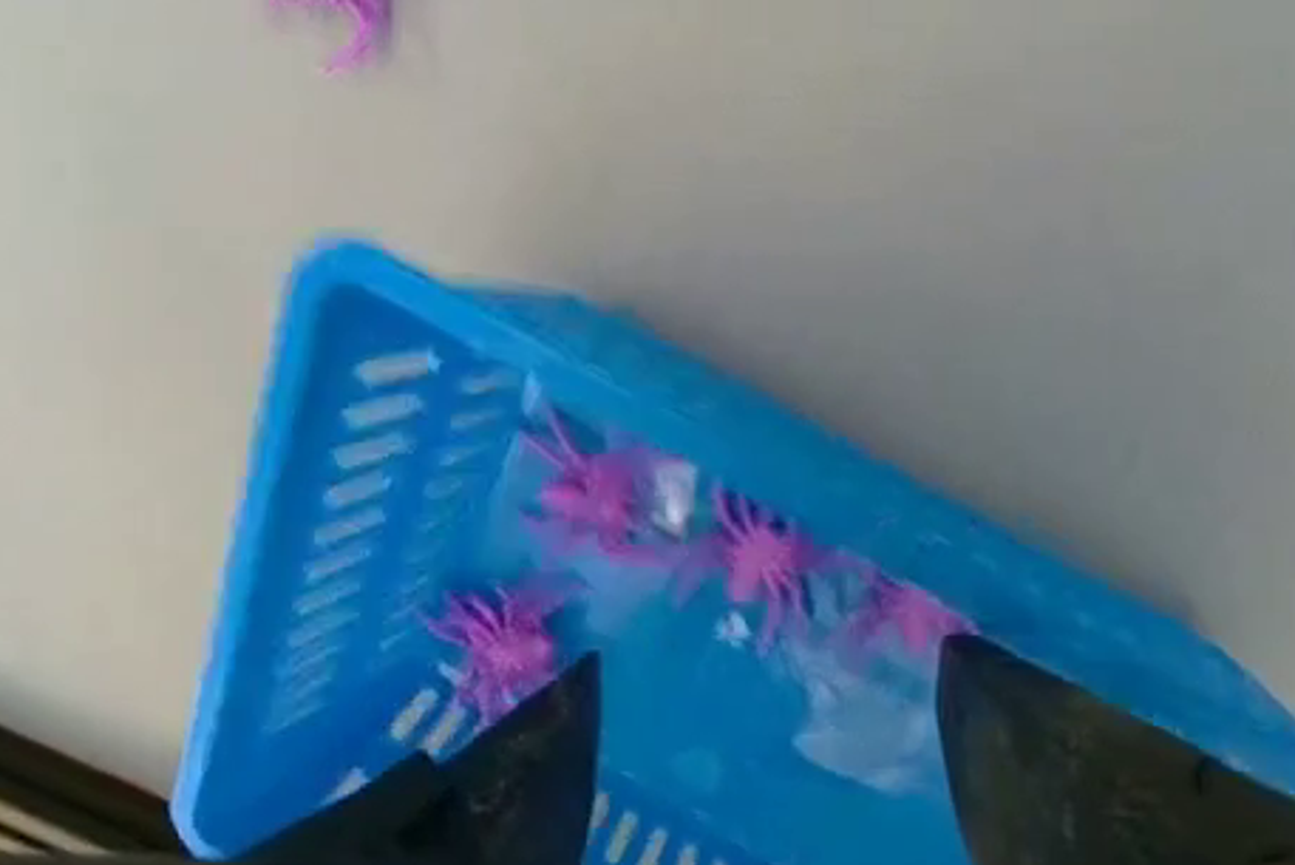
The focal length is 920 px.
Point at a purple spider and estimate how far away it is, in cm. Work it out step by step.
Position in the image: (763, 554)
Edges: (695, 551), (806, 594)
Size in pixels = √((806 - 695)² + (594 - 551)²) = 119 px
True size ≈ 2.2 cm
Distance = focal length × true size / size in pixels = 920 × 2.2 / 119 = 17.0 cm
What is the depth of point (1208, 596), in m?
0.153
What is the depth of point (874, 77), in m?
0.137
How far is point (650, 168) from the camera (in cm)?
15.2
